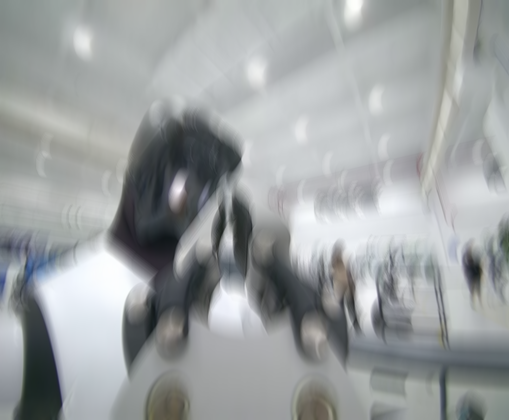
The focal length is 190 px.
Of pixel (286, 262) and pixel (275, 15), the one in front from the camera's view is pixel (286, 262).
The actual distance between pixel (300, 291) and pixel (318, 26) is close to 402cm.
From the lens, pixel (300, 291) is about 7cm away.
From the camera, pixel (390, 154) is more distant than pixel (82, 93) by 194cm.
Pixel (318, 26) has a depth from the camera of 275cm.
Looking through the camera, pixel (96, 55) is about 289cm away.
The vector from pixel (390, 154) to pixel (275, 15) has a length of 494cm.
